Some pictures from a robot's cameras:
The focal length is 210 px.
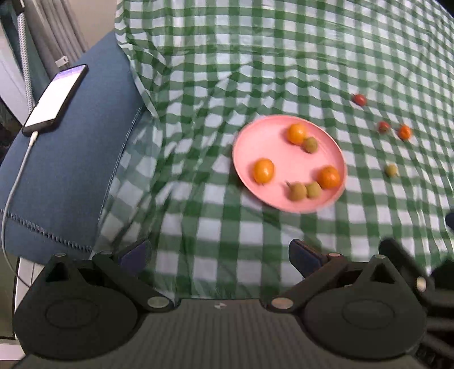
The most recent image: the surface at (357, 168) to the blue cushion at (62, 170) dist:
0.479 m.
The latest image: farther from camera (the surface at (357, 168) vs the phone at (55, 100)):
The surface at (357, 168).
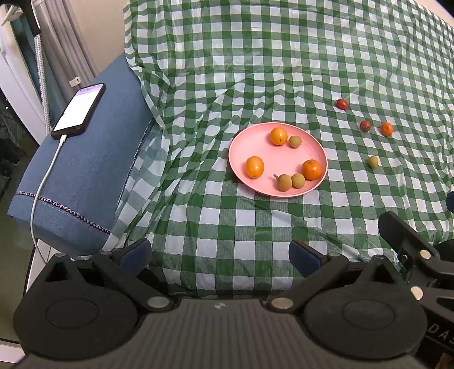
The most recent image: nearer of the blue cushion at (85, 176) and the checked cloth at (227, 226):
The blue cushion.
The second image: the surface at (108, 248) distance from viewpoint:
0.292 m.
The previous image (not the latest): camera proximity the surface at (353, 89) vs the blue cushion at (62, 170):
The blue cushion at (62, 170).
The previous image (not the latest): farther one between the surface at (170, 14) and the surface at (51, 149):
The surface at (170, 14).
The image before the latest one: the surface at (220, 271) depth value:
0.276 m.
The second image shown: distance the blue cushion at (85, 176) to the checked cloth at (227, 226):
0.245 m.
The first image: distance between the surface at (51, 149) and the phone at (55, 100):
0.092 m.
